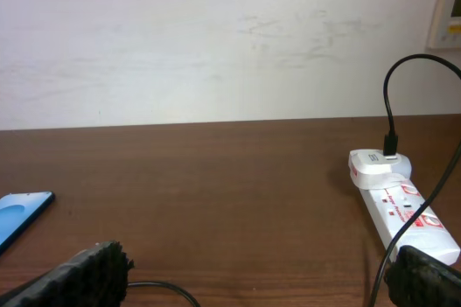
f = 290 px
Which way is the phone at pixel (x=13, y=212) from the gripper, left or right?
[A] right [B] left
B
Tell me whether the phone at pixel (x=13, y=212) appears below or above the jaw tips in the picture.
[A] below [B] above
B
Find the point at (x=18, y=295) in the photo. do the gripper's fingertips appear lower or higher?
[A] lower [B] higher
B
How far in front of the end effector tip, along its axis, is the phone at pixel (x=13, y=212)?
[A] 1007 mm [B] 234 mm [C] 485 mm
B
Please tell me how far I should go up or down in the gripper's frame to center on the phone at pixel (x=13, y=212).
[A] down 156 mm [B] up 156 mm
A
